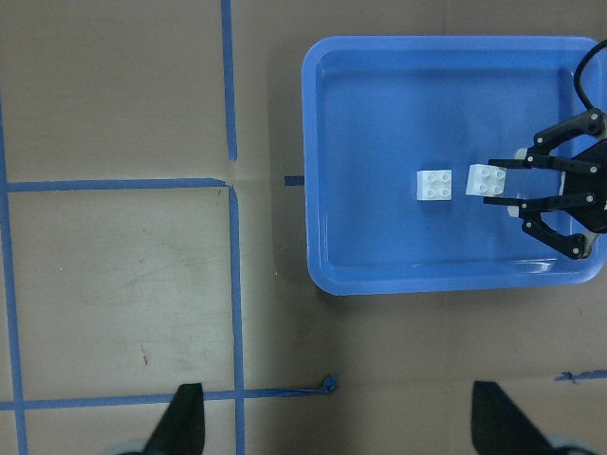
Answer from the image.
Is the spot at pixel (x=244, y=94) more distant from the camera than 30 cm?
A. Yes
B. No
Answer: A. Yes
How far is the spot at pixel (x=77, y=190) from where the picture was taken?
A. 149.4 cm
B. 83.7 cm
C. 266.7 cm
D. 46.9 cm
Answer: D. 46.9 cm
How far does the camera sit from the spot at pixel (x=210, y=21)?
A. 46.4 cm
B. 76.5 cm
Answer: A. 46.4 cm
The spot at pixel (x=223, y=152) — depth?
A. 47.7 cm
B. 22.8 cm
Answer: A. 47.7 cm
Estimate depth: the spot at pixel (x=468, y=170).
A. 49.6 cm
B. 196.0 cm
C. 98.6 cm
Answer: A. 49.6 cm
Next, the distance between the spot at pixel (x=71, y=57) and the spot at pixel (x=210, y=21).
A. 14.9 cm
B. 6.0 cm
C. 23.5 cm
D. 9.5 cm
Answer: A. 14.9 cm
